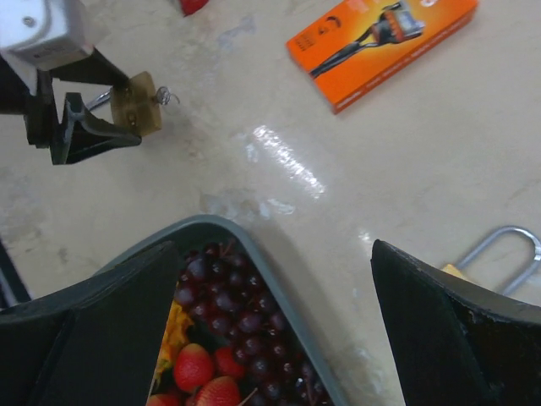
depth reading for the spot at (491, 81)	33.3 cm
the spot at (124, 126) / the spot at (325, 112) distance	22.0 cm
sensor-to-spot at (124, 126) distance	35.5 cm
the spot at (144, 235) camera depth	40.8 cm
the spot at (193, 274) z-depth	30.2 cm
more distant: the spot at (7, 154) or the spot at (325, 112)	the spot at (7, 154)
